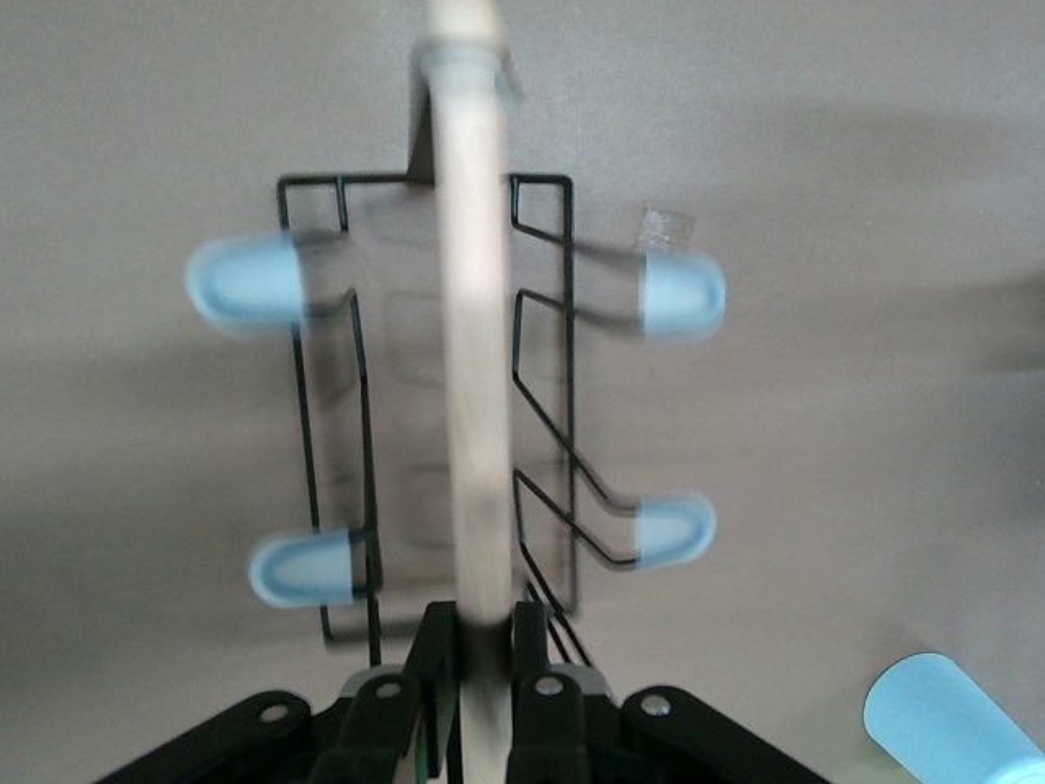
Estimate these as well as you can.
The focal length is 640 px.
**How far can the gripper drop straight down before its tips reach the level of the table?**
The tips are 6.7 in up.

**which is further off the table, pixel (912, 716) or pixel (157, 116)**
Pixel (912, 716) is higher.

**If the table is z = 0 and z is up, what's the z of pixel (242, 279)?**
It's 6.3 in up.

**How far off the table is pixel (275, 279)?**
It's 6.3 in up.

